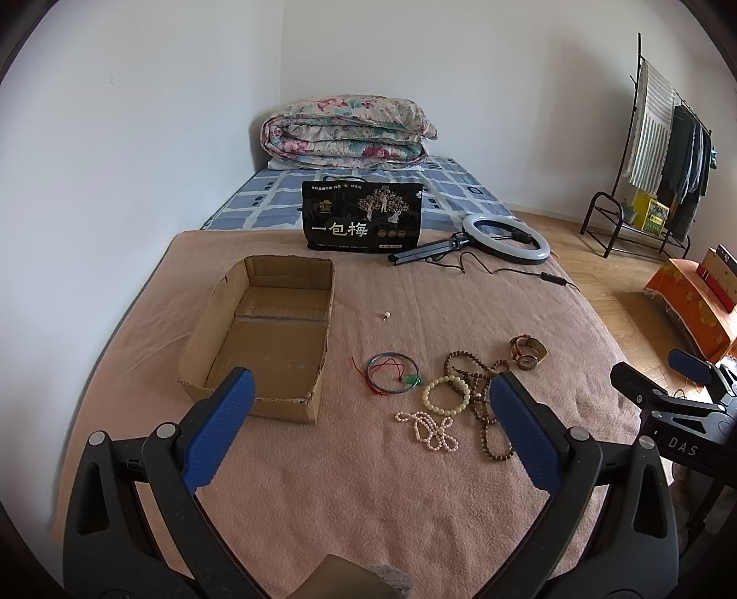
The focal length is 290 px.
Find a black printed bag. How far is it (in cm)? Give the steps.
Position in the image: (363, 216)
Edges: (301, 212), (421, 218)
Span in pixels = √((421 - 301)² + (218 - 212)²) = 120 px
Physical span ≈ 23.9 cm
Depth = focal length × physical span / span in pixels = 290 × 23.9 / 120 = 57.8 cm
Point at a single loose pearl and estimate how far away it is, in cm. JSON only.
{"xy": [386, 315], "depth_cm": 45.0}
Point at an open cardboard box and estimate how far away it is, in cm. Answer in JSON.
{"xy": [267, 336], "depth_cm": 39.6}
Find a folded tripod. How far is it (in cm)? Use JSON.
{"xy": [431, 249], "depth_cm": 58.5}
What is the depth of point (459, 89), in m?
1.299
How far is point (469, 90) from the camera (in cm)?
129.8
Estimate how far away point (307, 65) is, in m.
1.185
